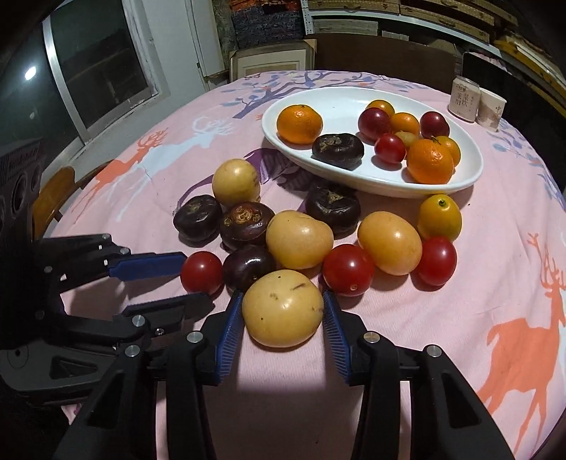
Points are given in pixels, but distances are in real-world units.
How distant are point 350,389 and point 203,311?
97 millimetres

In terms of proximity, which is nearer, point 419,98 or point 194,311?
point 194,311

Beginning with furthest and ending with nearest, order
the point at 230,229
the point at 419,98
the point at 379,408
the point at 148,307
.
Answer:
the point at 419,98 > the point at 230,229 > the point at 148,307 > the point at 379,408

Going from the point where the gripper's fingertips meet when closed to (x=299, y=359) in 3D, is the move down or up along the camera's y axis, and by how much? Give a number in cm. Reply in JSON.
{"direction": "down", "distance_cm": 2.8}

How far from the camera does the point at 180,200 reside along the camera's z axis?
0.204 metres

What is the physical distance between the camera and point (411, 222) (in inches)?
5.95

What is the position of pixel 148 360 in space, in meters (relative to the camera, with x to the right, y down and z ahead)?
(-0.053, 0.047, 0.064)

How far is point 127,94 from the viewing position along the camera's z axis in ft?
2.752

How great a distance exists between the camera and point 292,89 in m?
0.374

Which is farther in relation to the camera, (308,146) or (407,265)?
(308,146)

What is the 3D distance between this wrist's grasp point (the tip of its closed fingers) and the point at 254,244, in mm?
42

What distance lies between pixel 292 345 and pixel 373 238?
0.071 metres

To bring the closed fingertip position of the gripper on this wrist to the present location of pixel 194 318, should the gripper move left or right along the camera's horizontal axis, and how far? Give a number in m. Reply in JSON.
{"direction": "left", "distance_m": 0.061}

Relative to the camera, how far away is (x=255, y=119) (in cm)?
29.9

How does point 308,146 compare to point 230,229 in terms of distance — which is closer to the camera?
point 230,229

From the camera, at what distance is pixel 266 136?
0.597ft

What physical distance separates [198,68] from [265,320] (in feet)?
5.458

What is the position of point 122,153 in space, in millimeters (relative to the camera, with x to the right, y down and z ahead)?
(-325, -176, 322)

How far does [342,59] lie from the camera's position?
91.3 cm

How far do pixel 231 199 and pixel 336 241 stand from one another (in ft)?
0.274

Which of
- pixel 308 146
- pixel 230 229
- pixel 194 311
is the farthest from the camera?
pixel 308 146

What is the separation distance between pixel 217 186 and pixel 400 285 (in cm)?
15.0

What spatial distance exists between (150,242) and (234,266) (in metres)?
0.109

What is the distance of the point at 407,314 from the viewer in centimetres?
11.1

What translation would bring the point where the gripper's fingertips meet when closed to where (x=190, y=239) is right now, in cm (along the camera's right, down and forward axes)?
(-7.3, -3.8, 2.8)

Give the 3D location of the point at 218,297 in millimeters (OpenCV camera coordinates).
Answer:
(-44, 37, 137)

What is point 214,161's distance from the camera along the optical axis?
239mm
